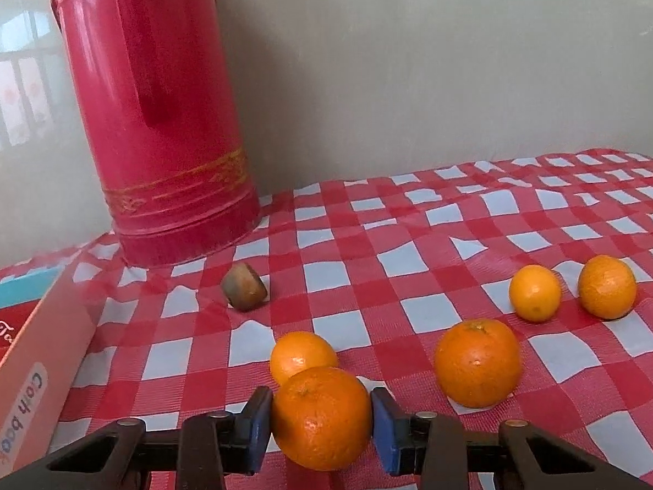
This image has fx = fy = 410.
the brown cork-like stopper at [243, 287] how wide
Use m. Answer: 0.03 meters.
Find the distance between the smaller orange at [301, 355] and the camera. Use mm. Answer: 189 millimeters.
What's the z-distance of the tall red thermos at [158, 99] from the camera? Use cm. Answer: 27 centimeters.
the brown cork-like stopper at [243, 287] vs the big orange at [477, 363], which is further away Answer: The brown cork-like stopper.
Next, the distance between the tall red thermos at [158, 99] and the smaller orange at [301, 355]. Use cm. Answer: 23 centimeters.
